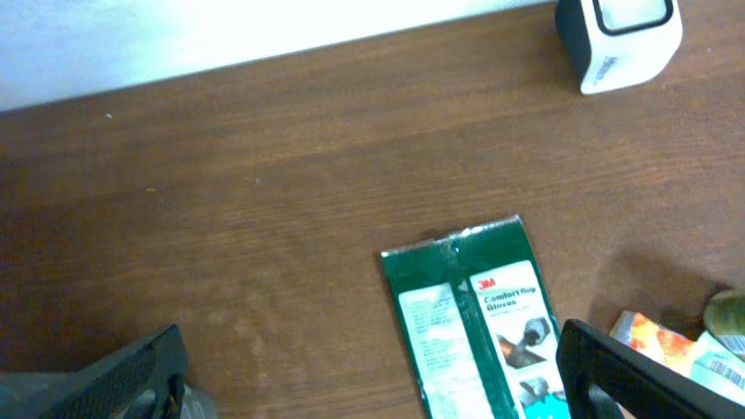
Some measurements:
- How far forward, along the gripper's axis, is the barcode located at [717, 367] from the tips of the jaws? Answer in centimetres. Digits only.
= 14.7
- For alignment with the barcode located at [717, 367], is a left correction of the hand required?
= no
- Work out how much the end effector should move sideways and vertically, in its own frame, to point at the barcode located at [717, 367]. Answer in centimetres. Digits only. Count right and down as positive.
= [28.0, 17.5]
